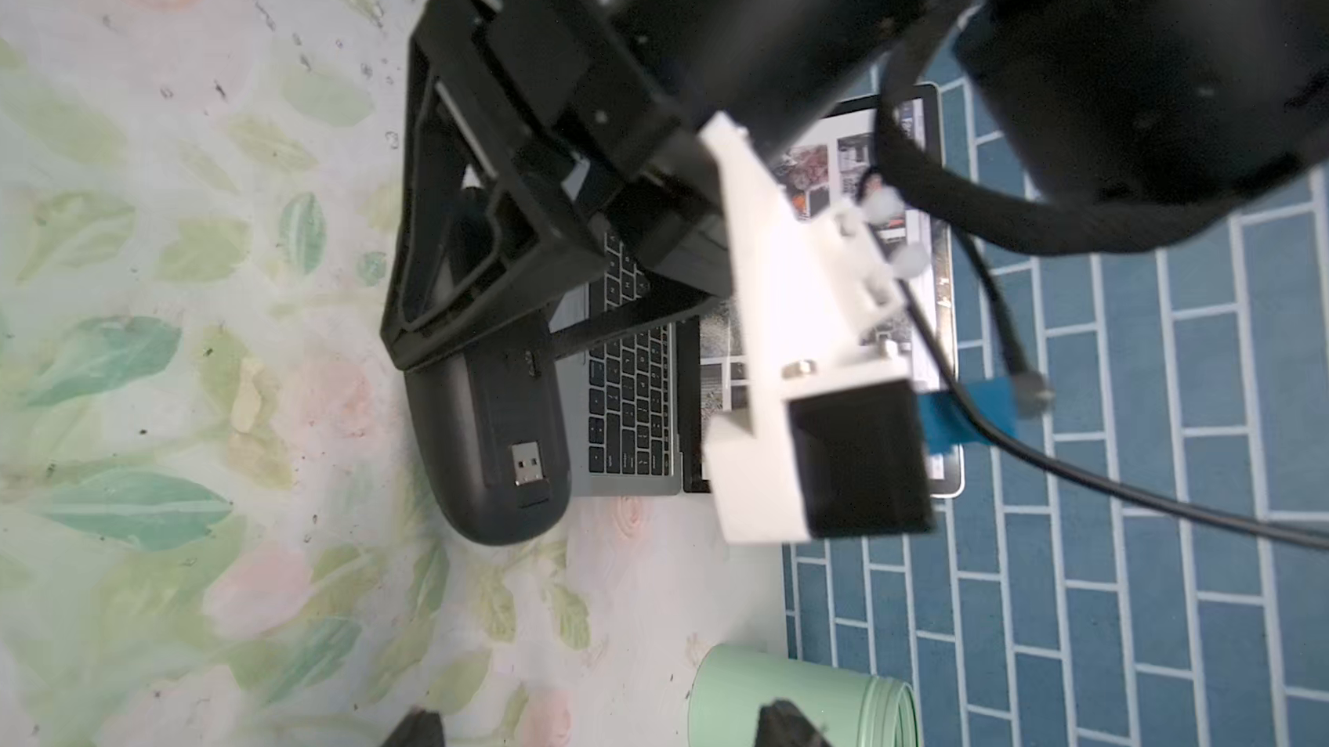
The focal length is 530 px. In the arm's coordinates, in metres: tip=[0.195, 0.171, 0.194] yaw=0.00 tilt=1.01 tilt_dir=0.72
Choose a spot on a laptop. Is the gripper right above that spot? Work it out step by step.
Laptop: at (613, 380)
Where the gripper would land: (240, 598)
Offset right in the image ≈ 0.229 m
Offset up in the image ≈ 0.120 m
Image right, in the arm's axes = (cos(yaw), sin(yaw)) = (cos(0.00), sin(0.00)) = (1.000, 0.000)
Image up, in the arm's axes = (-sin(yaw), cos(yaw)) = (0.000, 1.000)
Move = offset right * image right + offset up * image up = 0.229 * (1.000, 0.000) + 0.120 * (0.000, 1.000) = (0.229, 0.120) m
New position = tip + move = (0.195, 0.171) + (0.229, 0.120) = (0.424, 0.291) m
Length of the move = sqrt(0.229^2 + 0.120^2) = 0.259 m
Lined up (within 0.02 m)? 0.259 >= 0.02, so no
